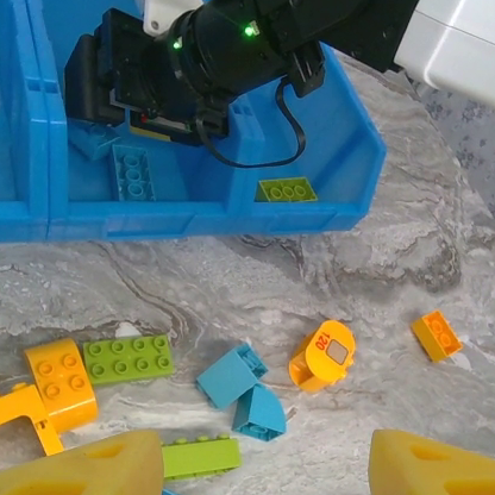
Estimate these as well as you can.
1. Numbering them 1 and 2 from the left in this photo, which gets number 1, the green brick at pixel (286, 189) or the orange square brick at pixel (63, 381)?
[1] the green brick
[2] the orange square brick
2
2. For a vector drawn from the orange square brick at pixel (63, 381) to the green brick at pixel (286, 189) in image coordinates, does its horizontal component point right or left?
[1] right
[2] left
1
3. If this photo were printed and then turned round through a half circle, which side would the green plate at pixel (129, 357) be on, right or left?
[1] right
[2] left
1
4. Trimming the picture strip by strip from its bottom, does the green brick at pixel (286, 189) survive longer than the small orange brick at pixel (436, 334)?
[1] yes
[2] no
1
